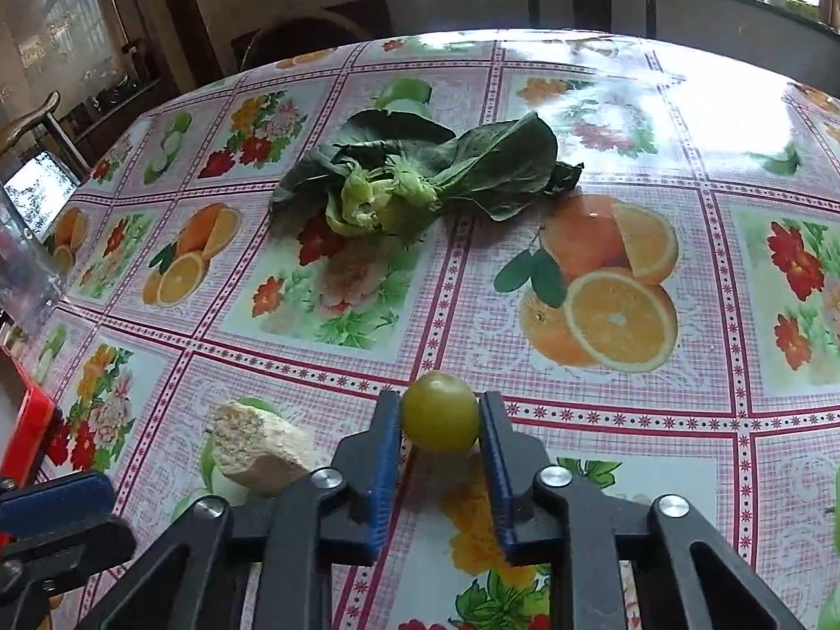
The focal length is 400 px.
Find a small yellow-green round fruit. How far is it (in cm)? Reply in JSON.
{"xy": [441, 419], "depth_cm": 11.2}
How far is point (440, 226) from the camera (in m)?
0.195
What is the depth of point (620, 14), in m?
0.873
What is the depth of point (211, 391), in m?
0.158
